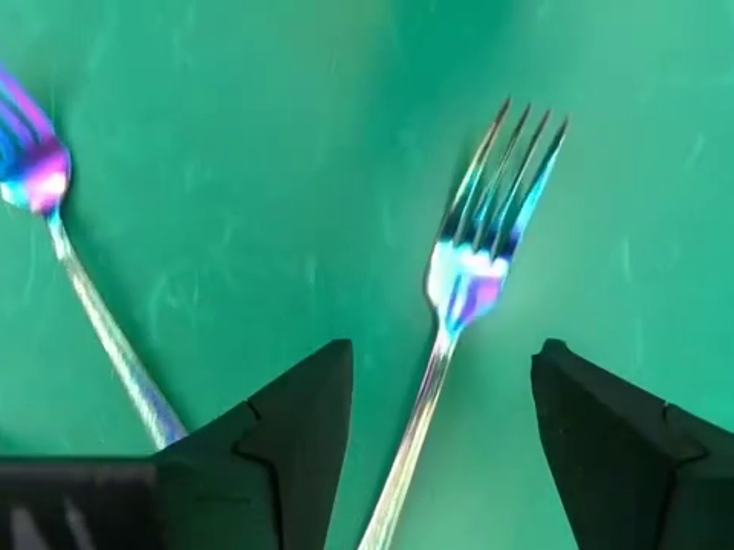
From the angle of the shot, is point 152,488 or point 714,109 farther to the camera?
point 714,109

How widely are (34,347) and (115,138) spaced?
0.070 metres

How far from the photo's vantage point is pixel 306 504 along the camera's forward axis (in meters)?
0.074

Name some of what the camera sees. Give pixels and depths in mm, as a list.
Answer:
- blue fork (479, 260): 158 mm

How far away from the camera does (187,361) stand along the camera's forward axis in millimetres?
160

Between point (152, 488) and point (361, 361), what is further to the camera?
point (361, 361)

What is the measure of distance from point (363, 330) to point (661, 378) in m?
0.100

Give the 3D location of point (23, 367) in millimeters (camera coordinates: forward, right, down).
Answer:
(160, -106, 29)

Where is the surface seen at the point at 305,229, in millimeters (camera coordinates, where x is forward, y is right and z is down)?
(162, -20, -14)

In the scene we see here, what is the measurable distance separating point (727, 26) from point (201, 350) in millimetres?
209

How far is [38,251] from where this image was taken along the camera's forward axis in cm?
16.2

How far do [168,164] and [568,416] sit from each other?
13.9 cm

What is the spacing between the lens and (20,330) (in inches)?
6.32

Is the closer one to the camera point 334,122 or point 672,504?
point 672,504

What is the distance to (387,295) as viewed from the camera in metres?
0.161

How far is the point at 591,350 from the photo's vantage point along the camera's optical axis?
0.159 metres

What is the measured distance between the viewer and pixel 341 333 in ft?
0.525

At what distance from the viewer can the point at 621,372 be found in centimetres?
15.9
